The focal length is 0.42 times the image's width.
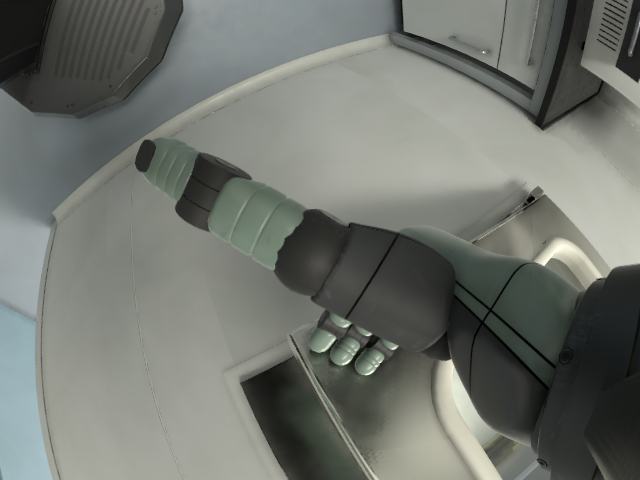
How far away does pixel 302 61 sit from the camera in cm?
90.8

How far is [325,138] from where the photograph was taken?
0.651 metres

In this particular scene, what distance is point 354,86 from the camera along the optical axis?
0.780m

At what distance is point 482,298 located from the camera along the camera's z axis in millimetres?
67

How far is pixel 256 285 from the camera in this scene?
471mm

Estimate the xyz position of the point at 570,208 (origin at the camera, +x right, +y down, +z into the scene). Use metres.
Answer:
(0.561, -0.071, 0.422)

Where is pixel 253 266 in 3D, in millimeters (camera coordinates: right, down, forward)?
(-124, 49, 493)

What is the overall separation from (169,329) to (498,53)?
1.138 m

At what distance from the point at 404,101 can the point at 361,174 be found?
0.332 m

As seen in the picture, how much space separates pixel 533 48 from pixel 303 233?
883 millimetres

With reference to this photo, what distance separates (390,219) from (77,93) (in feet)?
2.660

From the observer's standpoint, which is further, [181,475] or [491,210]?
[491,210]

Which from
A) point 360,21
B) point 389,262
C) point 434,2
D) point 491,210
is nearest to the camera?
point 389,262

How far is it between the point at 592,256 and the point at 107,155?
143.1 cm

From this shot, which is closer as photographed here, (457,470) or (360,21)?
(457,470)

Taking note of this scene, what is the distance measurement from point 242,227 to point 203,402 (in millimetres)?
436

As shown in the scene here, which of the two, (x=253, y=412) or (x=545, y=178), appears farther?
(x=545, y=178)

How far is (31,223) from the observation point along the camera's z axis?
707 mm

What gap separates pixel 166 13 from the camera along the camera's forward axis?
0.411m

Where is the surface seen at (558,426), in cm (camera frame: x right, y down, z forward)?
(5.2, 4.1, 3.2)

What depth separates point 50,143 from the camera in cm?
59.1

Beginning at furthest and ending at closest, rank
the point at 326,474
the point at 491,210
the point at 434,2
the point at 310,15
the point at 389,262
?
the point at 310,15
the point at 434,2
the point at 491,210
the point at 326,474
the point at 389,262

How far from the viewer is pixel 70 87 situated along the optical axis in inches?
15.31
